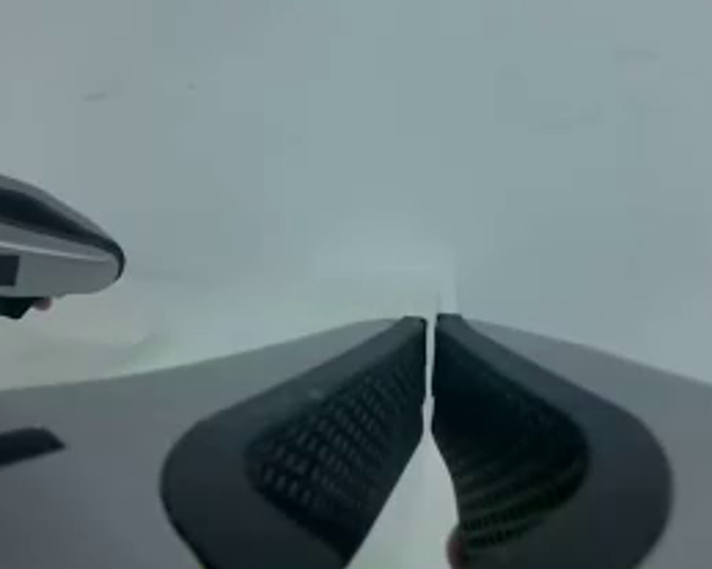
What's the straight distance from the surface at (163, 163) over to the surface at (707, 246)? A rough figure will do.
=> 0.83 meters
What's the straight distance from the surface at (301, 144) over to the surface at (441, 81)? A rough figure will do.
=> 0.21 meters
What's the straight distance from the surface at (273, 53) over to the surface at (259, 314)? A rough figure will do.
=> 0.39 meters
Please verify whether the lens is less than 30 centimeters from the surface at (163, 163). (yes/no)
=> no
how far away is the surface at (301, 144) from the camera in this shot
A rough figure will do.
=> 0.54 meters
